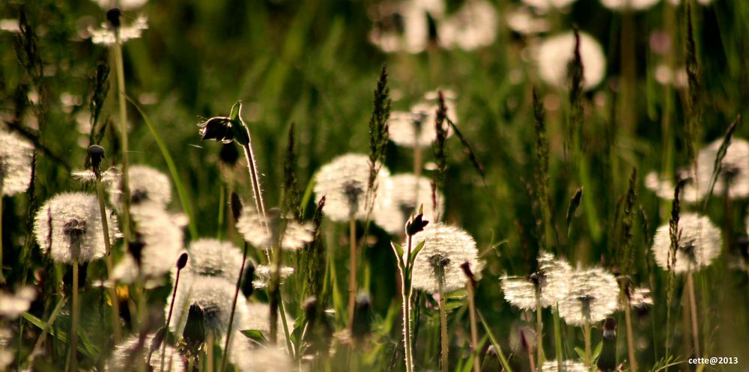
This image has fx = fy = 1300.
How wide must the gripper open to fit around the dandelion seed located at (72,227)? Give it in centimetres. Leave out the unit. 4.1
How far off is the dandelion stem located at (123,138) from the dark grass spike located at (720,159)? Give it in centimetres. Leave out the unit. 31.3
